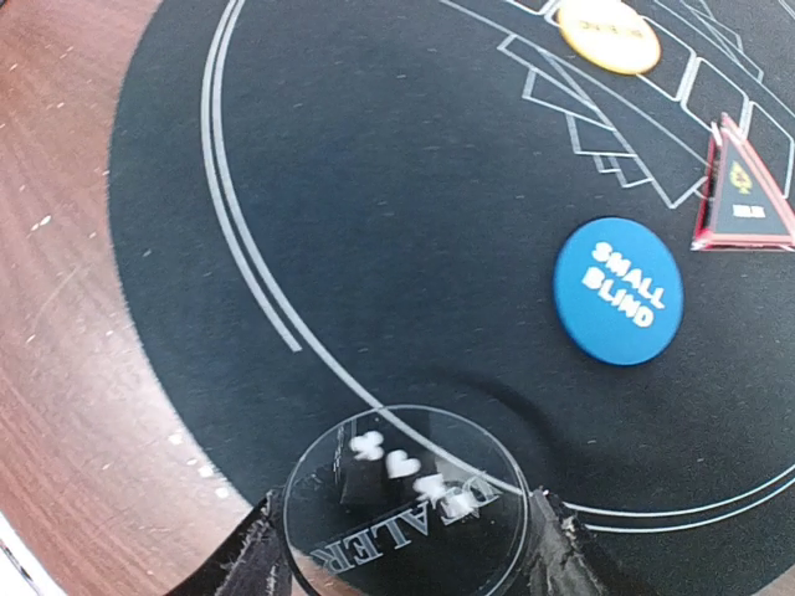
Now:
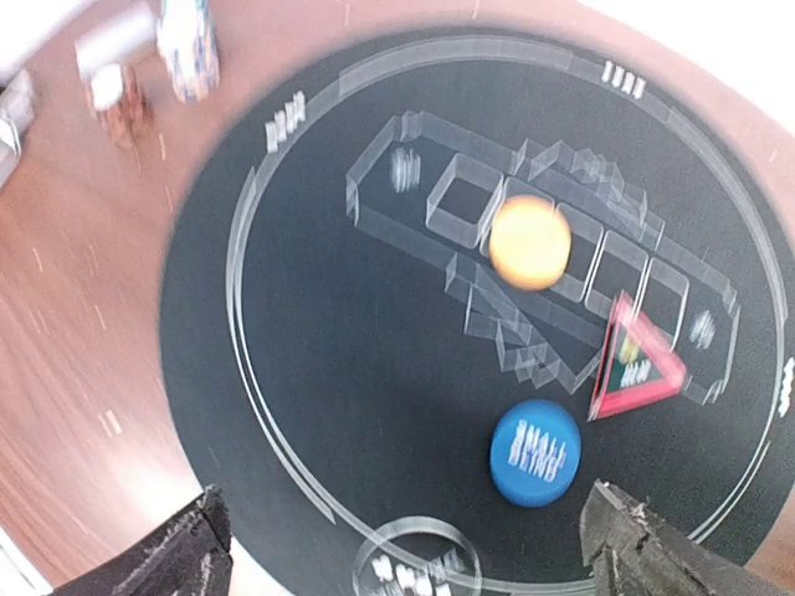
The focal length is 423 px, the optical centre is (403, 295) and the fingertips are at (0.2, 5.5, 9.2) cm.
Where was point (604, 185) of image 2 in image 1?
[692, 12]
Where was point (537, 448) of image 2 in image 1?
[625, 284]
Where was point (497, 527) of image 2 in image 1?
[563, 392]
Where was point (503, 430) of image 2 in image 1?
[578, 252]
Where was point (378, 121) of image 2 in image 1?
out of view
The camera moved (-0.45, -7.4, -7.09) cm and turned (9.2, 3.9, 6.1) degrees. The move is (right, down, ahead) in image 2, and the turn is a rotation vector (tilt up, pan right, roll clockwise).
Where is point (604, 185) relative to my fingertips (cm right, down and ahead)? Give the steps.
Match in image 1: (692, 12)
Lens distortion: too large to triangulate
Depth by eye ~ 26.6 cm
Right of the camera ~ 14.1 cm
Down from the camera ~ -7.7 cm
Offset = (right, down, depth) - fingertips = (14.1, -7.7, 26.6) - (0.2, 5.5, 9.2) = (13.9, -13.2, 17.4) cm
Between the fingers? no
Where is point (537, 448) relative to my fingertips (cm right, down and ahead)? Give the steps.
Match in image 1: (625, 284)
Lens distortion: too large to triangulate
Depth by eye ~ 19.9 cm
Right of the camera ~ 6.9 cm
Down from the camera ~ 7.8 cm
Offset = (right, down, depth) - fingertips = (6.9, 7.8, 19.9) - (0.2, 5.5, 9.2) = (6.7, 2.3, 10.7) cm
Between the fingers? no
